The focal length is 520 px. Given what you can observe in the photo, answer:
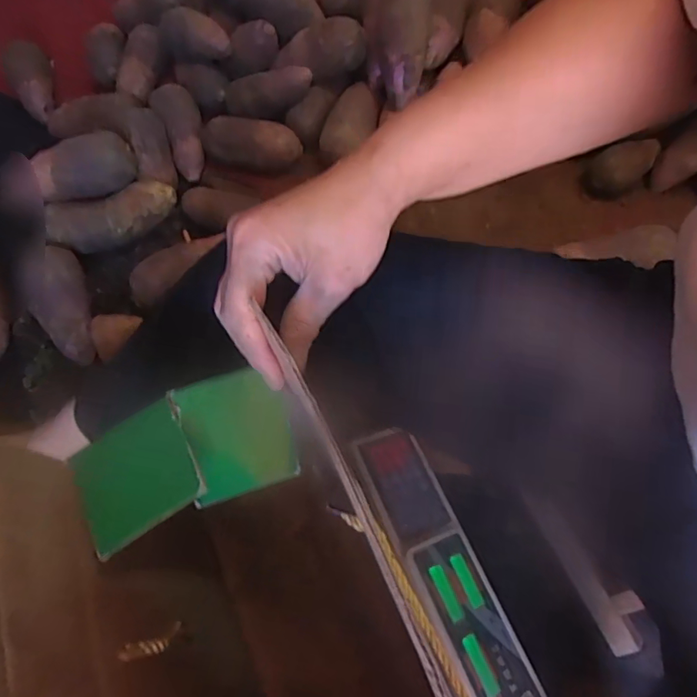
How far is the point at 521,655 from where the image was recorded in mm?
539

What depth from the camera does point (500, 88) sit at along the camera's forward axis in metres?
0.26

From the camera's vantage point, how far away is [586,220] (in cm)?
81.2

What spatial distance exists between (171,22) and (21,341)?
55.0cm

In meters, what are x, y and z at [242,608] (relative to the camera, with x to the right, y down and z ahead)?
(-0.096, 0.236, 0.472)

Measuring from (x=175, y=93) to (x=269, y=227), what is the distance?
2.203 feet

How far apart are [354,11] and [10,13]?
63.8 cm

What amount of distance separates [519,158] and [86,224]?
640mm

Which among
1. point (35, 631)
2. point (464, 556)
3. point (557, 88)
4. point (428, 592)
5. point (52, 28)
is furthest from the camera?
point (52, 28)

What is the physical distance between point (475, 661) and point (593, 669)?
0.553 feet

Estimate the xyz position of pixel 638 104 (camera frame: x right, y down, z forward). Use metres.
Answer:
(0.154, -0.130, 0.276)

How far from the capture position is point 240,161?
80.8 centimetres

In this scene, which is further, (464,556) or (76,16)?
(76,16)

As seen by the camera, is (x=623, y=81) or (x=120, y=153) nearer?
(x=623, y=81)

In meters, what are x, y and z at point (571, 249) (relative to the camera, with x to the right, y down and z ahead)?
(0.295, -0.131, 0.686)

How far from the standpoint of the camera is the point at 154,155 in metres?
0.78

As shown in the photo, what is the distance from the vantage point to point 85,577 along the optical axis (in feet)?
0.92

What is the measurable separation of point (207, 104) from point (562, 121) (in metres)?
0.72

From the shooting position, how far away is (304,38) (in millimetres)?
751

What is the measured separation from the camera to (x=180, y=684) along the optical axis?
33.7 centimetres

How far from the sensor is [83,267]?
75.2 cm

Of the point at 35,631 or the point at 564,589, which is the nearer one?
the point at 35,631

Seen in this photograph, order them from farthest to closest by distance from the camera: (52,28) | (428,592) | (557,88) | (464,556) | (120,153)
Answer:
(52,28)
(120,153)
(464,556)
(428,592)
(557,88)
